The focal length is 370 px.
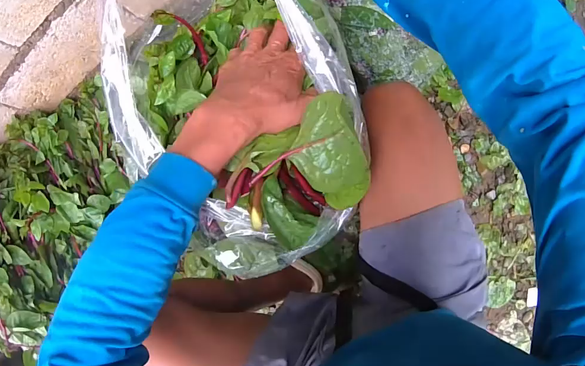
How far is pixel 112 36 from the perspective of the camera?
302mm

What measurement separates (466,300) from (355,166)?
31.8 centimetres

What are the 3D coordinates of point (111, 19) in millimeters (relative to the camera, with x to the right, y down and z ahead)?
(-172, -156, 292)

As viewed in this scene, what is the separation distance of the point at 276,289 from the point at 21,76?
793 mm

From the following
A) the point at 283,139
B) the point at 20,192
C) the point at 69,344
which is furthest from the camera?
the point at 20,192

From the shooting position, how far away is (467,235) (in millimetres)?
483

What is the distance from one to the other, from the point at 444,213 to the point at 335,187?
241 millimetres

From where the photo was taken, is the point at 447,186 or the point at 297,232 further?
the point at 447,186

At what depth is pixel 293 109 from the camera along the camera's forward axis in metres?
0.32

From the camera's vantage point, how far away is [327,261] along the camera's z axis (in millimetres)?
786

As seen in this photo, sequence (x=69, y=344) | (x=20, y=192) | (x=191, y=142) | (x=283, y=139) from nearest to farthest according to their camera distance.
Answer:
(x=69, y=344) < (x=191, y=142) < (x=283, y=139) < (x=20, y=192)

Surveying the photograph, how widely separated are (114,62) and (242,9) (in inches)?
6.77

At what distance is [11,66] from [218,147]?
0.73 metres

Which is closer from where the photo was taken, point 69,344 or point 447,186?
point 69,344

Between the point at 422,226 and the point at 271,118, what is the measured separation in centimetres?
27.7

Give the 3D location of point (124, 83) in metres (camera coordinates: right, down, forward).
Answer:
(-0.161, -0.094, 0.314)

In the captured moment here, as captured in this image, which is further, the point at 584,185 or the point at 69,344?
the point at 69,344

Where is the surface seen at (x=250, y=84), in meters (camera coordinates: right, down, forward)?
(-0.035, -0.085, 0.303)

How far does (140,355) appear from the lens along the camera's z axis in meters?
0.26

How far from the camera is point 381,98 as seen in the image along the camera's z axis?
0.50m

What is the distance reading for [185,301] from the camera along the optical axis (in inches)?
20.20

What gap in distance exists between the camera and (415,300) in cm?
46.8

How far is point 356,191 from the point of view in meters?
0.28
